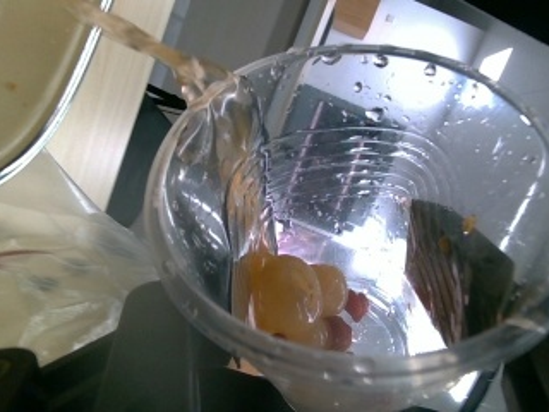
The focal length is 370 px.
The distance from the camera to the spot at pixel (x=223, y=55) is 157.9 cm.
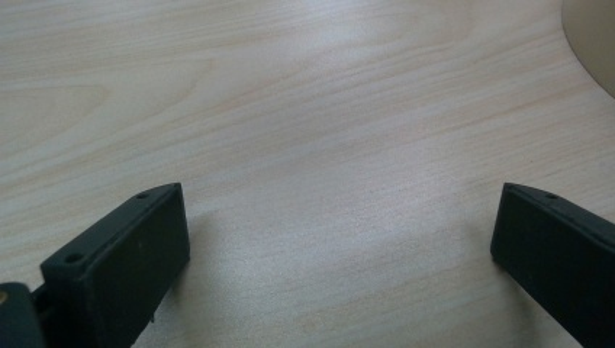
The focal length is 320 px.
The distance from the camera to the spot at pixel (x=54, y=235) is 11.0 cm.
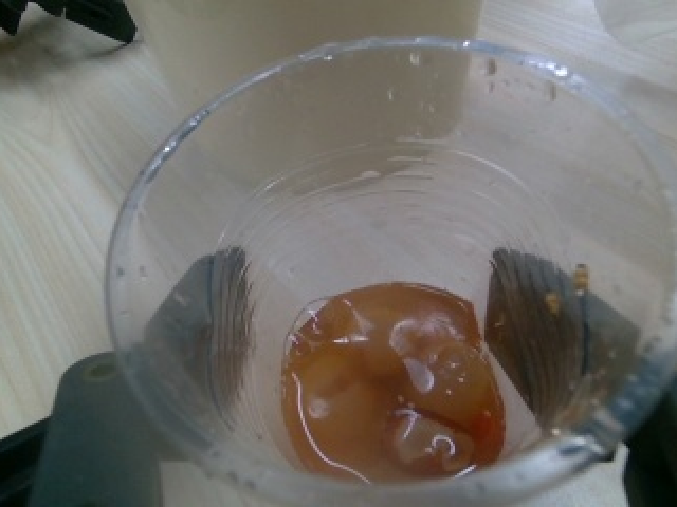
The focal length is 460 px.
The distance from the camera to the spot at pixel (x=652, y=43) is 23.2 cm.
